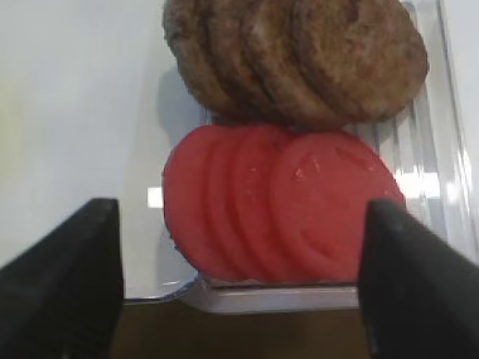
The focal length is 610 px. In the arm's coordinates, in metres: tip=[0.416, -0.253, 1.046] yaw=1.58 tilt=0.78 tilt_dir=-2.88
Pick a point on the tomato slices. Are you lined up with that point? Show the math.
Tomato slices: pixel (277, 202)
Spot straight below the gripper: (340, 316)
Gap right in the image ≈ -0.024 m
Gap up in the image ≈ 0.050 m
Image right, in the arm's axes = (cos(yaw), sin(yaw)) = (cos(1.58), sin(1.58)) = (-0.009, 1.000)
Image up, in the arm's axes = (-sin(yaw), cos(yaw)) = (-1.000, -0.009)
Move = gap right × image right + gap up × image up = -0.024 × (-0.009, 1.000) + 0.050 × (-1.000, -0.009) = (-0.050, -0.024) m
Target = tip + move = (0.416, -0.253) + (-0.050, -0.024) = (0.366, -0.277) m
Length of the move = √((-0.050)² + (-0.024)²) = 0.055 m
Lined up (within 0.02 m)? 0.055 ≥ 0.02, so no
